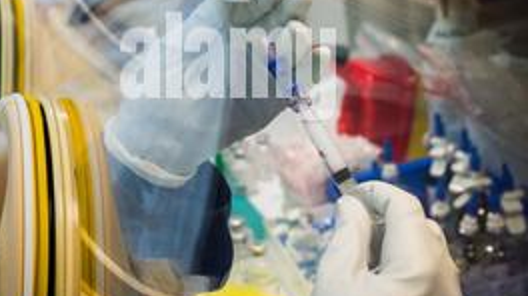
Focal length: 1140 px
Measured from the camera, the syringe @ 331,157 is 67.7 centimetres away.
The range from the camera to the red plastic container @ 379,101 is 113.8 centimetres.
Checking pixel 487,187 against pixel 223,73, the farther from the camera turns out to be pixel 487,187.
